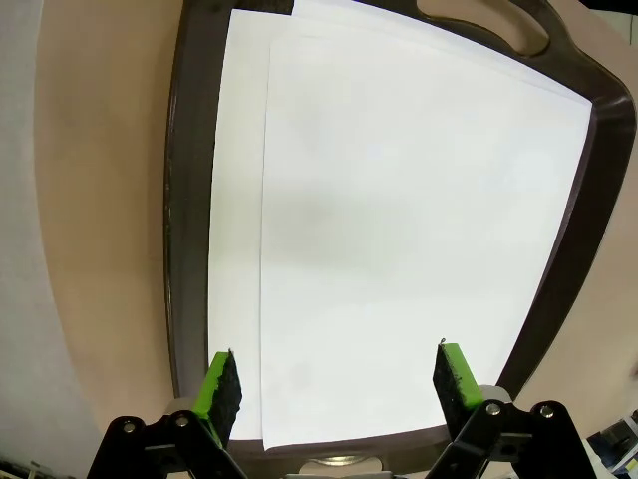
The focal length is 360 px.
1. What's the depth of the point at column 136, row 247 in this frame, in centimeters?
18.1
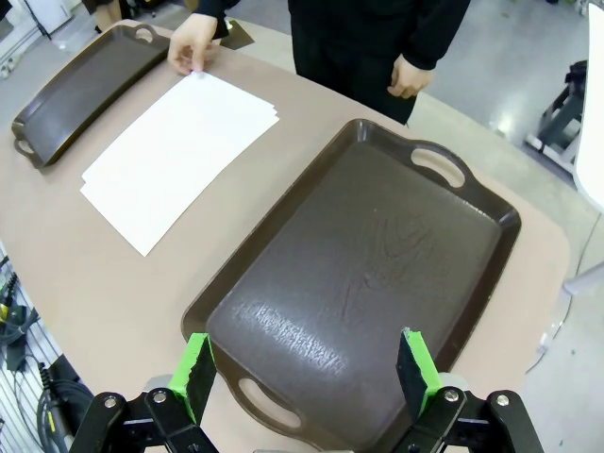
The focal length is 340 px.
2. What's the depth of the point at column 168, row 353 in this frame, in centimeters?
36.1
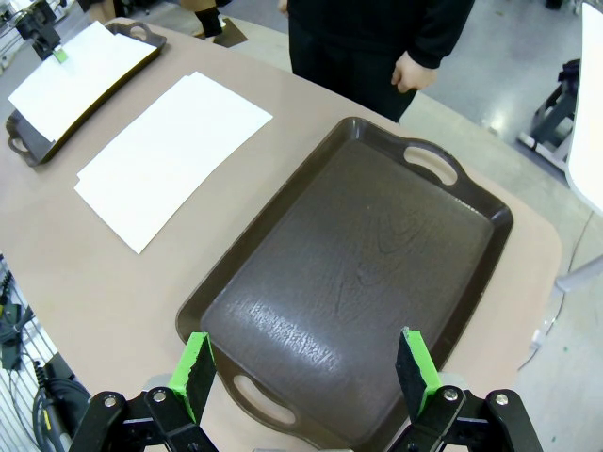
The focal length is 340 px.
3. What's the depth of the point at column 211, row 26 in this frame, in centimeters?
137.9
